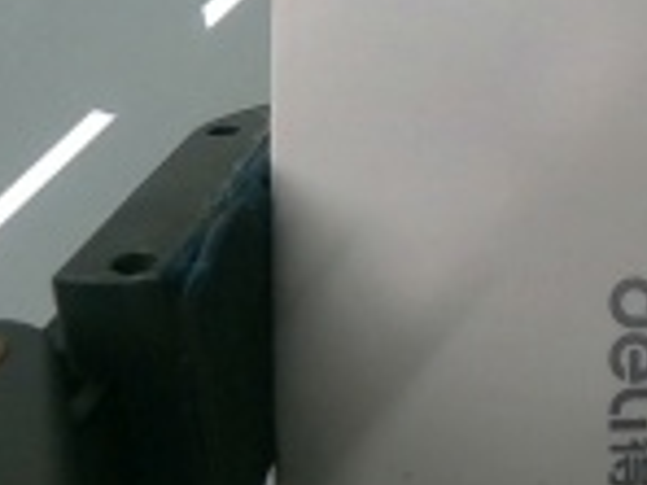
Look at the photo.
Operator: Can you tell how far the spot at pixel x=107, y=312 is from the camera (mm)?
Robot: The spot at pixel x=107, y=312 appears at a camera distance of 69 millimetres.
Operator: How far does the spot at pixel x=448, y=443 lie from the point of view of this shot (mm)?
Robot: The depth of the spot at pixel x=448, y=443 is 83 millimetres.
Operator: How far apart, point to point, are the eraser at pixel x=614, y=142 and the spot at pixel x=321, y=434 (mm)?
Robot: The segment joining the eraser at pixel x=614, y=142 and the spot at pixel x=321, y=434 has a length of 36 millimetres.
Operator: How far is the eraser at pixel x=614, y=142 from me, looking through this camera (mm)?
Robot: The eraser at pixel x=614, y=142 sits 78 millimetres from the camera.
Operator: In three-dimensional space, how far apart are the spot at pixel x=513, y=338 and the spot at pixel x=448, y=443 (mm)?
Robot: A straight line from the spot at pixel x=513, y=338 to the spot at pixel x=448, y=443 would be 11 millimetres long.
